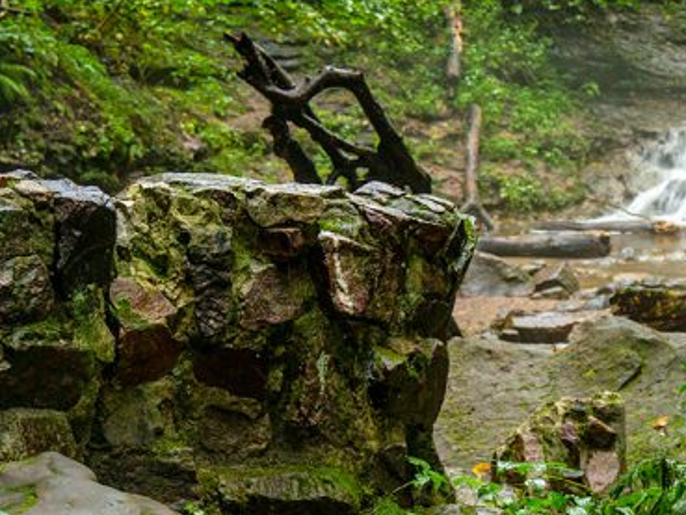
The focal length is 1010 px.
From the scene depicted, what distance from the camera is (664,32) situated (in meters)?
20.9

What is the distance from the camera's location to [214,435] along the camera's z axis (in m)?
4.14

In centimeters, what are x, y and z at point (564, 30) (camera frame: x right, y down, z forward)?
(452, -461, 2045)

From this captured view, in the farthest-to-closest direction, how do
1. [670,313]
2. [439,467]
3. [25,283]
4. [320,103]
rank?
[320,103] → [670,313] → [439,467] → [25,283]

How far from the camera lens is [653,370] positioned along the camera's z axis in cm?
692

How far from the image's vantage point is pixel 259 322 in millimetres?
4080

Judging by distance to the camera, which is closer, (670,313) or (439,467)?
(439,467)

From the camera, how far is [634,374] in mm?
6946

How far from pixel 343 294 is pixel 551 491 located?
1.74m

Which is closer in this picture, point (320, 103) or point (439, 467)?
point (439, 467)

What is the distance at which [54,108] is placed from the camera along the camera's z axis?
9.24 metres

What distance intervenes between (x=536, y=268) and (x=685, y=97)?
340 inches

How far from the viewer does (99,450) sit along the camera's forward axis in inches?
156

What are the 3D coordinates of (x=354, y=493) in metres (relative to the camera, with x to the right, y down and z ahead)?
(0.05, 0.98, 4.18)

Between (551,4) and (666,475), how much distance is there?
16865mm

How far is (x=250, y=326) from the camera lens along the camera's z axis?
4.07m

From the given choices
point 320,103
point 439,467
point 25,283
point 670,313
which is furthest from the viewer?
point 320,103

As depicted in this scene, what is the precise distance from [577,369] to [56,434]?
435 centimetres

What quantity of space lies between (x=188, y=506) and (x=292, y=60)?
13029mm

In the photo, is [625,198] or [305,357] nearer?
[305,357]

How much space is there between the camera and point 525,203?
16.4 metres

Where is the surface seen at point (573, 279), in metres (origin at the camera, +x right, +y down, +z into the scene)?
(2.76, 0.27, 11.91)

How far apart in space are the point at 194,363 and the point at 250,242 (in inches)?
21.2
